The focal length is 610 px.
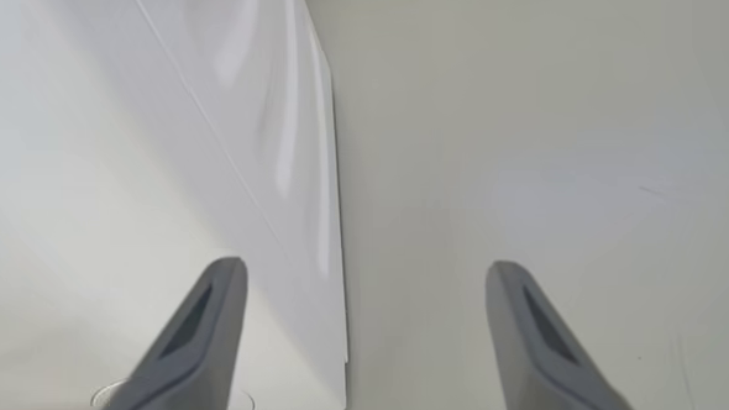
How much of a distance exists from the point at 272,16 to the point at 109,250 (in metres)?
0.244

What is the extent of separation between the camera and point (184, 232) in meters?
0.269

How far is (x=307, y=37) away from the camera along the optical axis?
0.574 m

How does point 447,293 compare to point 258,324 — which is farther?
point 447,293

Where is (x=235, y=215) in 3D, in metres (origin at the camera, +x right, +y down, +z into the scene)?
(-0.064, 0.005, 0.295)

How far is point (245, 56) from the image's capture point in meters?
0.361

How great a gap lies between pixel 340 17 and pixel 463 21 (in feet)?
0.561

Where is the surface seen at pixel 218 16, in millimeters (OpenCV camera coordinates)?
(-81, -105, 324)

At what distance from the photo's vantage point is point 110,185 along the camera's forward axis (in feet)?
0.797

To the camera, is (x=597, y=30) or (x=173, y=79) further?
(x=597, y=30)

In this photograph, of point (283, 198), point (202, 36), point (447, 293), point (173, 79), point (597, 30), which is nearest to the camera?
point (173, 79)

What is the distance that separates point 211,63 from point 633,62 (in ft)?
1.493

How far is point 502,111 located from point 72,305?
1.428ft

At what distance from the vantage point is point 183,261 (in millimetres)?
284

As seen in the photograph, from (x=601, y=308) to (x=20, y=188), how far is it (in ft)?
1.269

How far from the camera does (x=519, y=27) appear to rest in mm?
662

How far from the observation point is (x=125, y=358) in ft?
1.158

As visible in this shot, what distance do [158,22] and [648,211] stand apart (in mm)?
404

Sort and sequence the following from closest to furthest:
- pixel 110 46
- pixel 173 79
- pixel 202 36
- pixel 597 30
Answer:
pixel 110 46
pixel 173 79
pixel 202 36
pixel 597 30

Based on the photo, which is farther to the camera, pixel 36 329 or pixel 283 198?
pixel 283 198

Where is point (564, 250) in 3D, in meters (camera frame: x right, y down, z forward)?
(0.160, 0.036, 0.486)

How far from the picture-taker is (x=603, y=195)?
50.6cm

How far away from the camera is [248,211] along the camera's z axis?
313 mm
